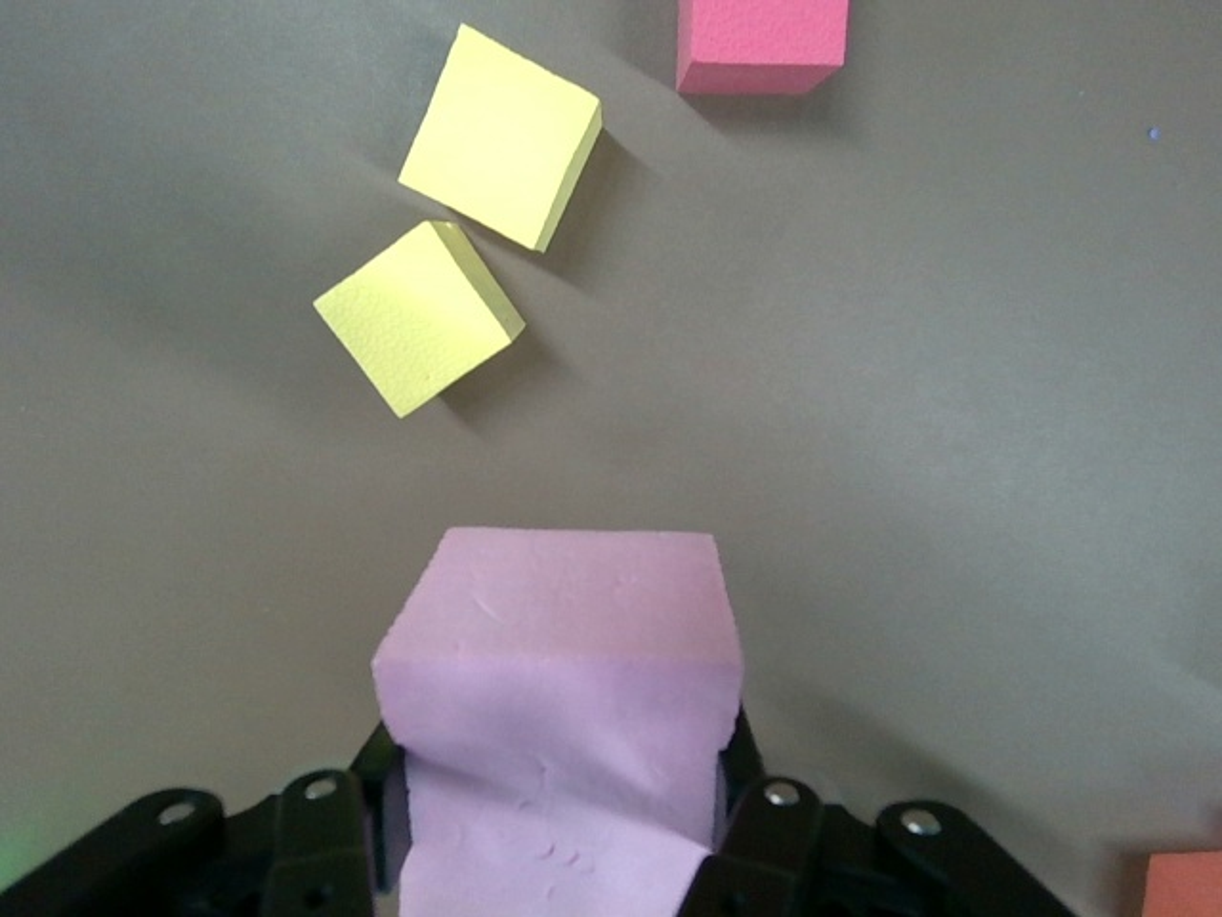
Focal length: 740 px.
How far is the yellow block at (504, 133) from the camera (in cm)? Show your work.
Physical size ≈ 6.2 cm
Endpoints: (465, 213), (537, 68)
Size in the image = √((537 − 465)² + (213 − 68)²) = 162 px
Distance from the camera = focal length × physical size / size in the image = 740 × 6.2 / 162 = 28.3 cm
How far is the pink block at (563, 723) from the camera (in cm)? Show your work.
Physical size ≈ 5.9 cm
Endpoints: (386, 723), (732, 723)
Size in the image = 732 − 386 = 346 px
Distance from the camera = focal length × physical size / size in the image = 740 × 5.9 / 346 = 12.6 cm
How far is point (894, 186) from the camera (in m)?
0.352
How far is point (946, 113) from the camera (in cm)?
34.3
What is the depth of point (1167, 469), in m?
0.391
